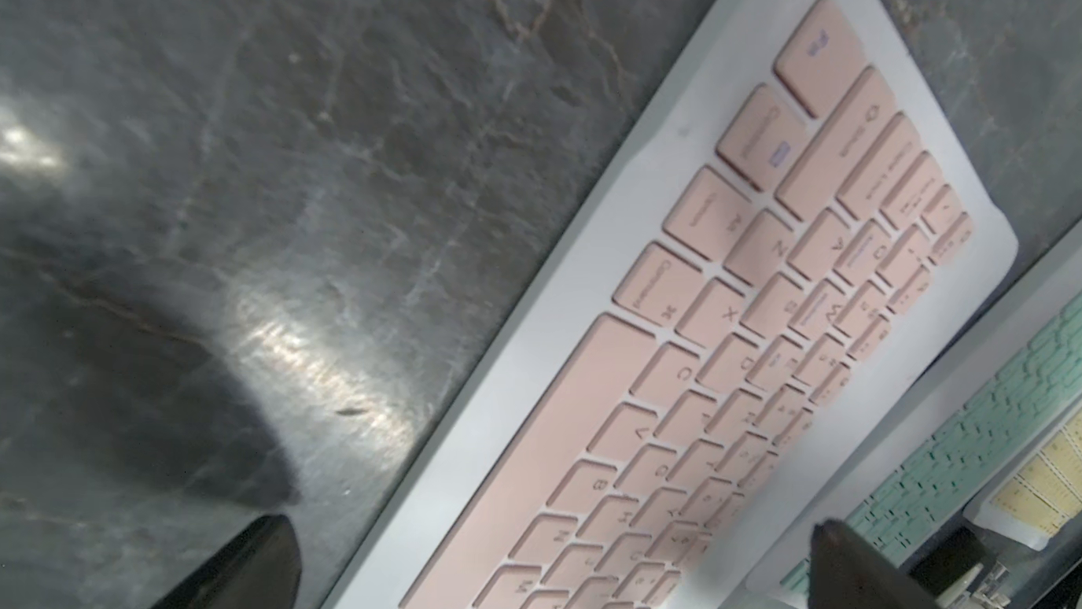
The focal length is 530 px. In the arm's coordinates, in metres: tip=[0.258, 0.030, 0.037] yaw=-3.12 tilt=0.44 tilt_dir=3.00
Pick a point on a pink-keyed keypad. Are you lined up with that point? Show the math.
Pink-keyed keypad: at (815, 223)
Going straight down, the gripper lands at: (503, 455)
Gap right in the picture ≈ 0.077 m
Gap up in the picture ≈ 0.035 m
Picture right, in the arm's axes = (cos(yaw), sin(yaw)) = (cos(-3.12), sin(-3.12)) = (-1.000, -0.022)
Picture up, in the arm's axes = (-sin(yaw), cos(yaw)) = (0.022, -1.000)
Move = gap right × picture right + gap up × picture up = 0.077 × (-1.000, -0.022) + 0.035 × (0.022, -1.000) = (-0.076, -0.037) m
Target = tip + move = (0.258, 0.030) + (-0.076, -0.037) = (0.182, -0.007) m
Distance to move = √((-0.076)² + (-0.037)²) = 0.085 m
Lined up (within 0.02 m)? 0.085 ≥ 0.02, so no
